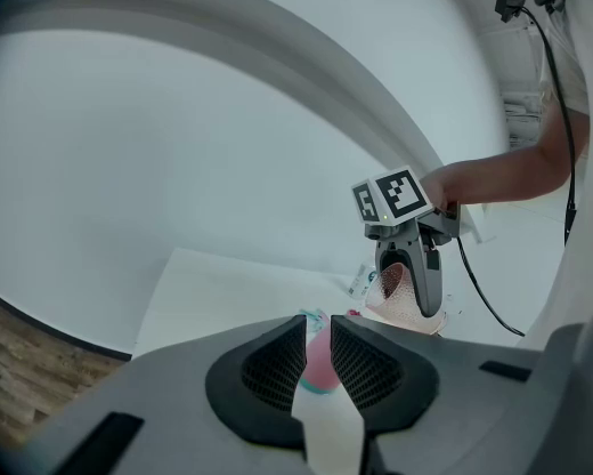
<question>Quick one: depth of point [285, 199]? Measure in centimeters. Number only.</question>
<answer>61.1</answer>
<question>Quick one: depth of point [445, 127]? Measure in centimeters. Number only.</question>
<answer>56.8</answer>
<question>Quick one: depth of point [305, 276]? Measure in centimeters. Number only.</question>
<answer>65.6</answer>
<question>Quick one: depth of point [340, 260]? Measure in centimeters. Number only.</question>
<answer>80.9</answer>
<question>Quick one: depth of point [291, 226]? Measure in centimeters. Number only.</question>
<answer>65.5</answer>
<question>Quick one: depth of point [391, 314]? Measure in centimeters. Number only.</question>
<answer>18.8</answer>
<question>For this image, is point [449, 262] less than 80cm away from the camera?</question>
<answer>Nope.</answer>
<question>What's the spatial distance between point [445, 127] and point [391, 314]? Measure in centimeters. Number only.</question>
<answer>96.3</answer>
